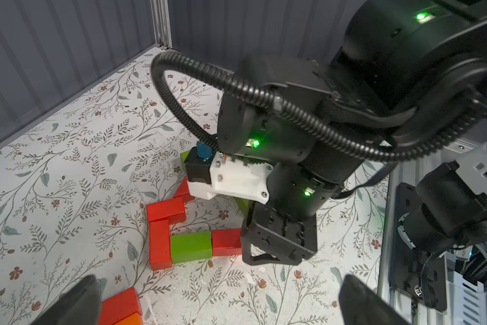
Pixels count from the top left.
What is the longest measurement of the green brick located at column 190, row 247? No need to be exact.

6 cm.

